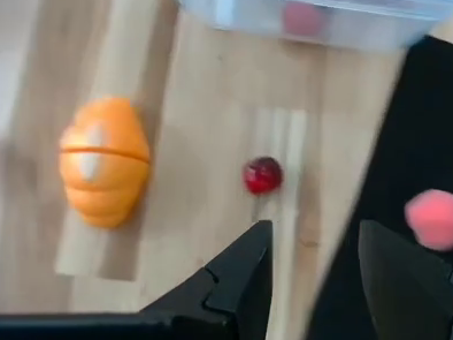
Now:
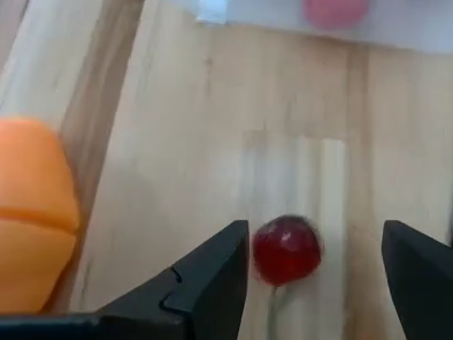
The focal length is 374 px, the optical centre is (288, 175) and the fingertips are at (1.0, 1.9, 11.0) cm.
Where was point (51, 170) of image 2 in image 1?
[135, 129]
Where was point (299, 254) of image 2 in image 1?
[271, 178]
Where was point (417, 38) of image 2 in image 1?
[360, 42]
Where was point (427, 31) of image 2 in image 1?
[366, 37]
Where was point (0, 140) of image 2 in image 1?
[110, 114]
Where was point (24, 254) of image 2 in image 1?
[128, 172]
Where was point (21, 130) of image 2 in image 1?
[119, 107]
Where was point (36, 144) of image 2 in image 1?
[127, 115]
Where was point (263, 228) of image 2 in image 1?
[250, 163]
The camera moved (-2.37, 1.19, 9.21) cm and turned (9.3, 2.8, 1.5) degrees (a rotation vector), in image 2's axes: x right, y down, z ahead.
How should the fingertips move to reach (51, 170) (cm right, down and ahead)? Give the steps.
Match in image 1: (135, 129)
Lens distortion: small
Corrected for the turn = (135, 129) rotated by (-9.3, -2.8, -1.5) degrees = (114, 194)
Shift in x = 114 - 51 = 63 px
Pixels from centre = 114 - 288 = -174 px
Depth = (focal length · move right - pixels from centre · move ahead) / shift = (374 · (-2.37) - (-174) · 9.21) / 63 = (-886.38 - (-1602.54)) / 63 = 716.16 / 63 = 11.4 cm
Right of the camera = (x - centre x) · depth / focal length = (51 - 288) · 11.4 / 374 = -7.2 cm
Down from the camera = (y - centre y) · depth / focal length = (170 - 175) · 11.4 / 374 = -0.2 cm
From the fingertips = (right, down, depth) - fingertips = (-7.2, -0.2, 11.4) - (1.0, 1.9, 11.0) = (-8.2, -2.1, 0.4) cm
Between the fingers? no
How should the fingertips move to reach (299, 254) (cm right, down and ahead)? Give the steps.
Match in image 1: (271, 178)
Lens distortion: small
Corrected for the turn = (271, 178) rotated by (-9.3, -2.8, -1.5) degrees = (253, 240)
Shift in x = 253 - 299 = -46 px
Pixels from centre = 253 - 288 = -35 px
Depth = (focal length · move right - pixels from centre · move ahead) / shift = (374 · (-2.37) - (-35) · 9.21) / (-46) = (-886.38 - (-322.35)) / (-46) = -564.03 / (-46) = 12.3 cm
Right of the camera = (x - centre x) · depth / focal length = (299 - 288) · 12.3 / 374 = 0.4 cm
Down from the camera = (y - centre y) · depth / focal length = (254 - 175) · 12.3 / 374 = 2.6 cm
From the fingertips = (right, down, depth) - fingertips = (0.4, 2.6, 12.3) - (1.0, 1.9, 11.0) = (-0.6, 0.7, 1.3) cm
Between the fingers? maybe
